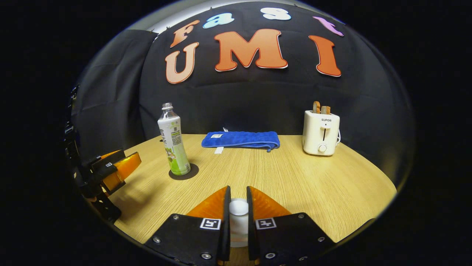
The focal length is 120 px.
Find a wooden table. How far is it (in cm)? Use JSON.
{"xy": [295, 184], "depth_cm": 23.7}
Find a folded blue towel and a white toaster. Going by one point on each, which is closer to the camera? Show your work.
Folded blue towel: at (241, 139), depth ≈ 50.5 cm
White toaster: at (320, 132), depth ≈ 33.8 cm
Comparison: 33.8 < 50.5
Closer: white toaster
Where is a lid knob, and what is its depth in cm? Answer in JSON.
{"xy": [238, 207], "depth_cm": 10.1}
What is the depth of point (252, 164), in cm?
35.6
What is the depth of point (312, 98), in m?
0.485
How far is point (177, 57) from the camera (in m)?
0.509
